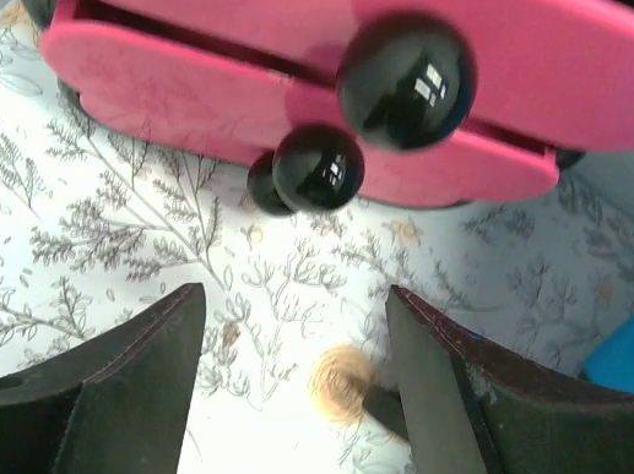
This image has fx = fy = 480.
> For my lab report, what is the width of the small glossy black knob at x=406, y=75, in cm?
2.9 centimeters
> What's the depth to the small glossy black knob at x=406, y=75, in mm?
97 millimeters
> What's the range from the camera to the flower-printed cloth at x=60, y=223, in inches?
8.7 inches
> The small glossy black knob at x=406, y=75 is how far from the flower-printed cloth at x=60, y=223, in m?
0.183 meters
